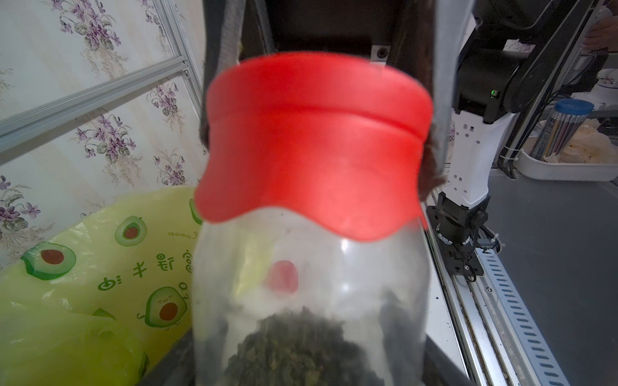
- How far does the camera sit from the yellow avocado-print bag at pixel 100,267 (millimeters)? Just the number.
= 295
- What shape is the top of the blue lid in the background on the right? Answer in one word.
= Round
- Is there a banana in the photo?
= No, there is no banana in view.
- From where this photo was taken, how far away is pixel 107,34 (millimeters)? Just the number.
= 502
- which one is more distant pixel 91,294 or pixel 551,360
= pixel 551,360
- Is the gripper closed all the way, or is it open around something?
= It is open around a jar, with its fingers on either side.
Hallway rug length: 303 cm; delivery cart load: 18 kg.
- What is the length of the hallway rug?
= The hallway rug is 303 cm long.
